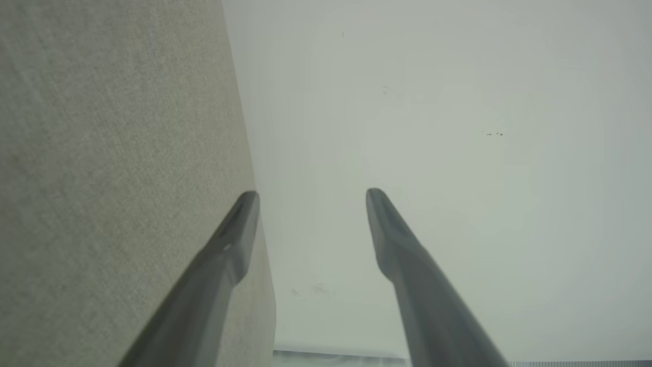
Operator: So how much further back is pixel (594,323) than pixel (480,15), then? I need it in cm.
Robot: 40.9
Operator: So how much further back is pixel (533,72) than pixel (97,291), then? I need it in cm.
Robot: 40.3
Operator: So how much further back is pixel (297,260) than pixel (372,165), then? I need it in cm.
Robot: 20.5
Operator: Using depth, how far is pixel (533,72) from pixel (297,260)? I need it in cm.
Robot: 77.4
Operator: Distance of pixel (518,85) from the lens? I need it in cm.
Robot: 56.6
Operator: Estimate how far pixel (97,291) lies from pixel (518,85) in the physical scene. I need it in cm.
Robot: 72.7
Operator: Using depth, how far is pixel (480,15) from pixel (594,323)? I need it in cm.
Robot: 109.1
